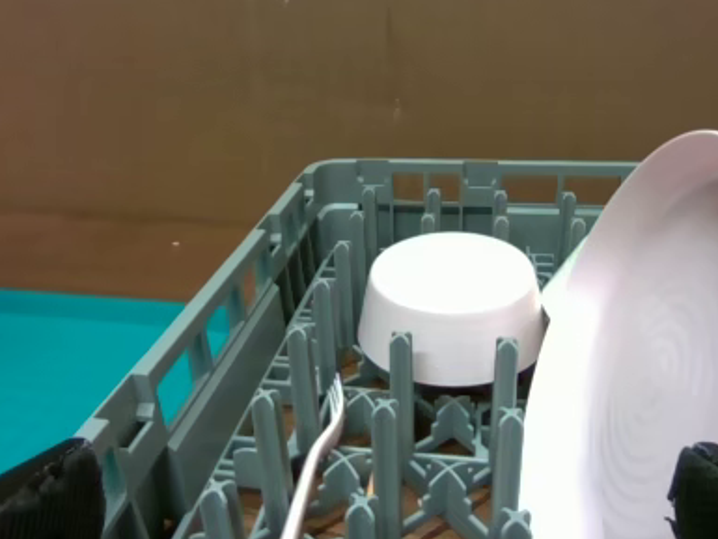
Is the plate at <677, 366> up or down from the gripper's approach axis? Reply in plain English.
In the gripper's own frame, pointing straight at the plate at <677, 366> requires the gripper to move down.

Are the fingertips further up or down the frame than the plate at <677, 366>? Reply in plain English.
In the frame, the fingertips appear further down.

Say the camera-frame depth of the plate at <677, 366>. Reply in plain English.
The plate at <677, 366> has a depth from the camera of 239 mm.

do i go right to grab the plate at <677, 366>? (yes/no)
Yes.

